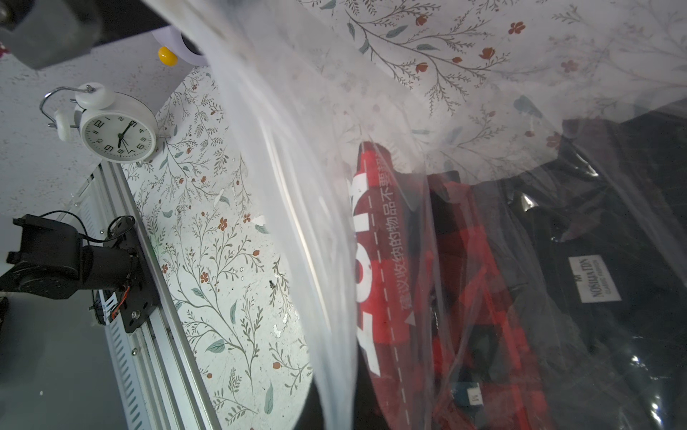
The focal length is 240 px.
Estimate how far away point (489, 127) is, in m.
0.265
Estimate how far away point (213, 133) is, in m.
0.439
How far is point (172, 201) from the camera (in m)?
0.435
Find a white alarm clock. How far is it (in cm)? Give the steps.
Location: (115, 123)
Edge pixels: (88, 148), (113, 91)
Span in pixels = sqrt((113 - 88)**2 + (148 - 91)**2) = 62 px
True span ~ 10.9 cm
Depth = focal length * true span / span in pixels = 240 * 10.9 / 62 = 42.2 cm
